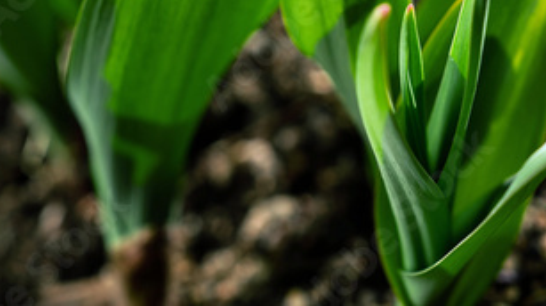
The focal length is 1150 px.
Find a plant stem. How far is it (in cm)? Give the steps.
Location: (143, 267)
Endpoints: (143, 230), (144, 305)
Apparent size = sqrt((144 - 143)^2 + (305 - 230)^2) = 75 px
Real size ≈ 2.0 cm
Distance from the camera = focal length * real size / apparent size = 1150 * 2.0 / 75 = 30.7 cm
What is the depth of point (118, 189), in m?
0.288
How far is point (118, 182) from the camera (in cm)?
28.6
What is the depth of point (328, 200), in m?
0.335
